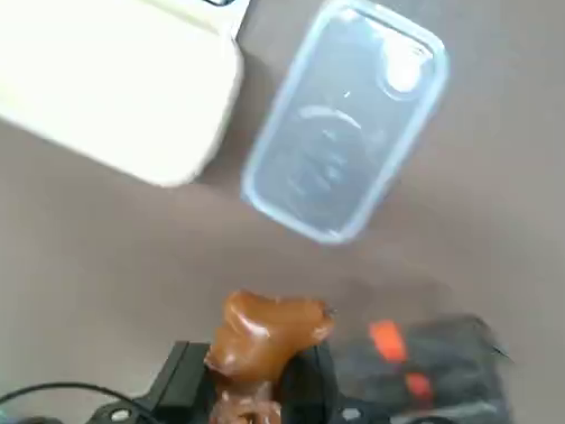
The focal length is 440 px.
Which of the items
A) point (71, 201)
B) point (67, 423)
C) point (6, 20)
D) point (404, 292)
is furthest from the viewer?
point (67, 423)

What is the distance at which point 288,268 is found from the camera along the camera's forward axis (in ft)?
1.343

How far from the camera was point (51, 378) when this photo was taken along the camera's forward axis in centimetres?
49.9

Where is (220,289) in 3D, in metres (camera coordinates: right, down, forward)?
(-0.062, 0.078, 0.428)

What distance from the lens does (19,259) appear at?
17.95 inches

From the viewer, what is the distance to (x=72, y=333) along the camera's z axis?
18.67 inches

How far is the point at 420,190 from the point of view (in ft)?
1.210

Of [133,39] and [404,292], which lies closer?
[133,39]

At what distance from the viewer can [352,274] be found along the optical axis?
40.1 centimetres

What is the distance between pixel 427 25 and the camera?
0.332m

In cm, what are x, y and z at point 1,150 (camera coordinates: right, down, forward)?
(-27.5, -6.0, 42.1)

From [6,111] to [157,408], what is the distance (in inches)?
11.69

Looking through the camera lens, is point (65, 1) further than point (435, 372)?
No

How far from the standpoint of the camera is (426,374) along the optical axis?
418 millimetres

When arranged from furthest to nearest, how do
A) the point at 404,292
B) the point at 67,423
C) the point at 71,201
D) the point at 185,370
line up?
the point at 67,423
the point at 71,201
the point at 404,292
the point at 185,370

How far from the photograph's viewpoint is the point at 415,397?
1.320 feet

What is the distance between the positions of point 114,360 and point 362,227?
0.313 meters

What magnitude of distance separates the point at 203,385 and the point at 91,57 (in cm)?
30.9

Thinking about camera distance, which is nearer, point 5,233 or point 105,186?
point 105,186

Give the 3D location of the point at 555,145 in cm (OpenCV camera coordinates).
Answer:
(21.5, -5.2, 34.2)

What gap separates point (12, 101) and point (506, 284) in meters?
0.434

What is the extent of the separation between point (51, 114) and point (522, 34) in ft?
1.201

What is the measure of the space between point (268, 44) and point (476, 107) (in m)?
0.173
